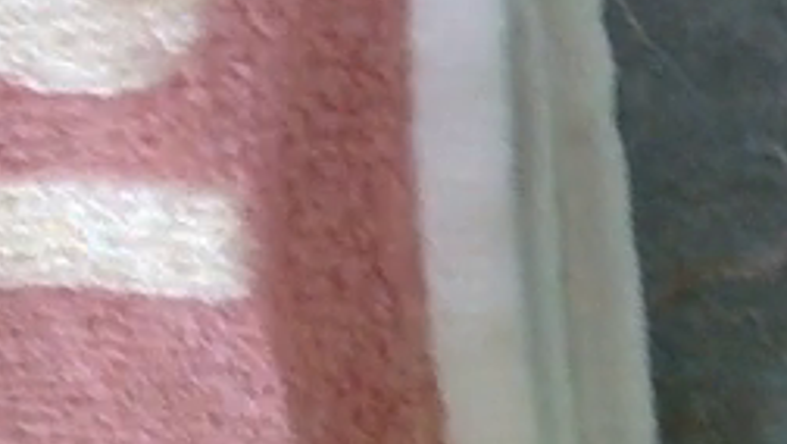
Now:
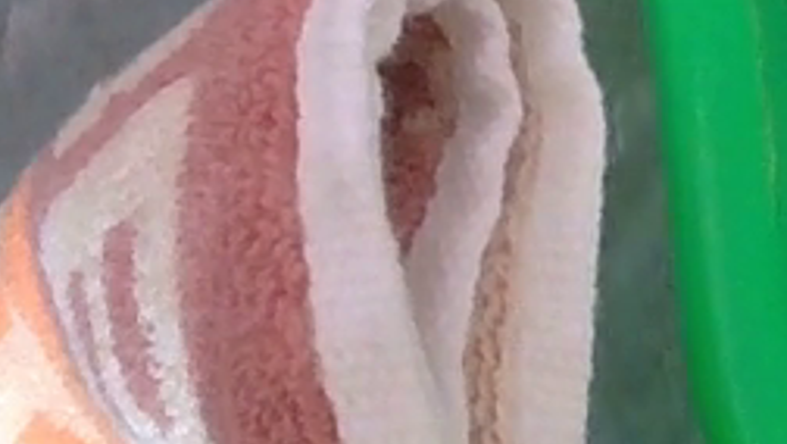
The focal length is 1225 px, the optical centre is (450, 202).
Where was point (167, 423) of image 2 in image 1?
moved
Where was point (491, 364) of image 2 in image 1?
moved
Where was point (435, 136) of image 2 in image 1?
moved
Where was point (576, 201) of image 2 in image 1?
moved
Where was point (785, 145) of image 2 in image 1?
out of view
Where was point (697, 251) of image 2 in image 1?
out of view
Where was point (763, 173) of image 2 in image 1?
out of view
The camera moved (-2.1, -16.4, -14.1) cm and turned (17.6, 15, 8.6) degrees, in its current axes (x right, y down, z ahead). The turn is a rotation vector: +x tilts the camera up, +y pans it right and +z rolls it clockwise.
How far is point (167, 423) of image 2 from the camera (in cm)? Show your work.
Same point in image 1: it moved, so can't triangulate
Depth by eye ≈ 9.7 cm
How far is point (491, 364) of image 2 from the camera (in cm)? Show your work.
Same point in image 1: it moved, so can't triangulate
Depth by eye ≈ 9.1 cm
